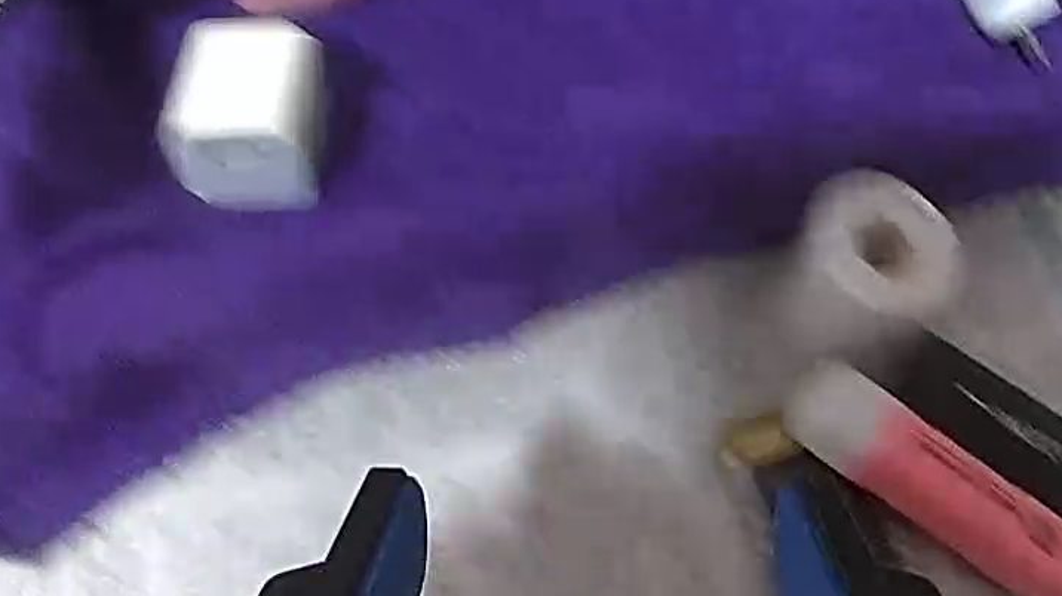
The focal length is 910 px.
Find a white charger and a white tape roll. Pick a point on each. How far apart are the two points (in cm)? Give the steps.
White charger: at (246, 92), depth ≈ 17.0 cm
White tape roll: at (874, 279), depth ≈ 16.2 cm
Difference in the image plane ≈ 12.6 cm
Depth difference = 17.0 - 16.2 = 0.8 cm
Total distance = sqrt(difference in the image plane^2 + depth difference^2) = sqrt(12.6^2 + 0.8^2) = 12.6 cm
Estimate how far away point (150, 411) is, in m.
0.151
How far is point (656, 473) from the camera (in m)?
0.170
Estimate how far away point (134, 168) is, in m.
0.178
